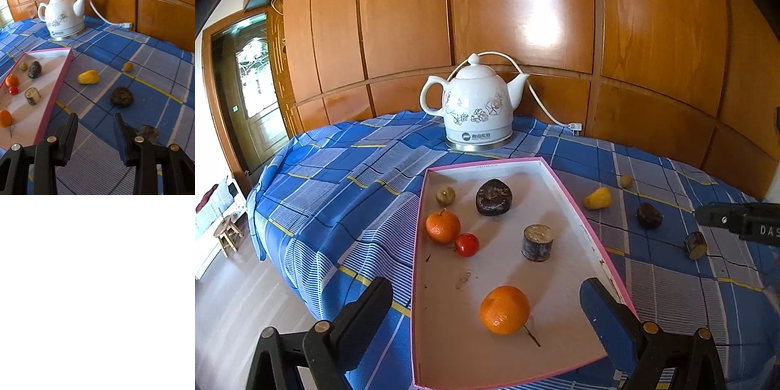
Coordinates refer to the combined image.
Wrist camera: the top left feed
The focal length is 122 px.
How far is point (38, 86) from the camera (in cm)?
28.8
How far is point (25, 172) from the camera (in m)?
0.05
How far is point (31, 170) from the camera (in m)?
0.16
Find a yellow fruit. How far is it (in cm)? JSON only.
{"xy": [88, 77], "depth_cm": 26.2}
